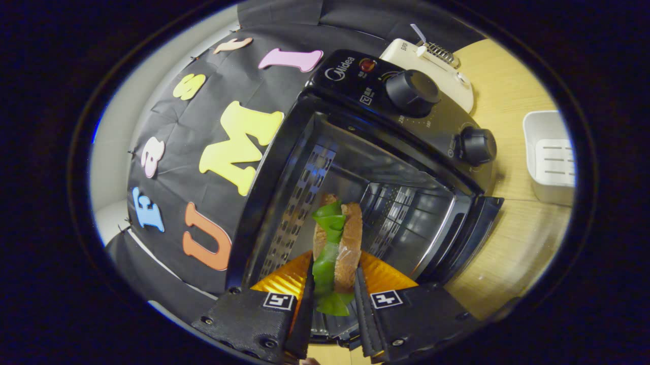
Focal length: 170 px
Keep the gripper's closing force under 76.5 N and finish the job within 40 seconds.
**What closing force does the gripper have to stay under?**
The gripper has to stay under 76.5 N.

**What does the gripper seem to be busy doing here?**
Moving food into or out of an oven

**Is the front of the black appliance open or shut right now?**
Open

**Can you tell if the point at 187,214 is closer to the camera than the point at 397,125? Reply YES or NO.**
NO.

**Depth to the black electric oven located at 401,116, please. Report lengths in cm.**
Roughly 8.4 centimetres.

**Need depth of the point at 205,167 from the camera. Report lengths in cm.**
Roughly 50.1 centimetres.

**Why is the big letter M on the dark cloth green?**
It isn't green; the M is yellow.

